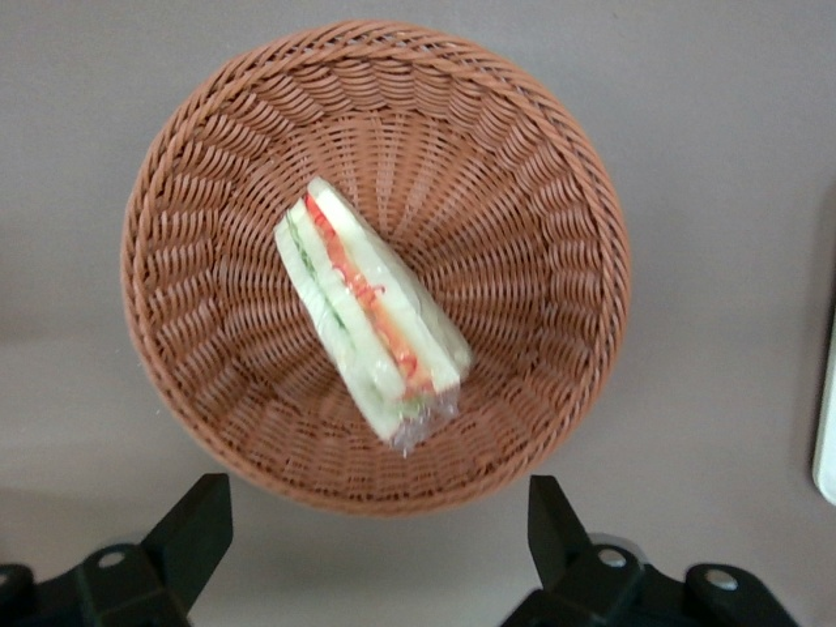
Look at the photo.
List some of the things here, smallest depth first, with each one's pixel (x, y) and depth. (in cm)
1. wrapped sandwich: [400, 358], 23.6 cm
2. brown wicker basket: [463, 161], 30.8 cm

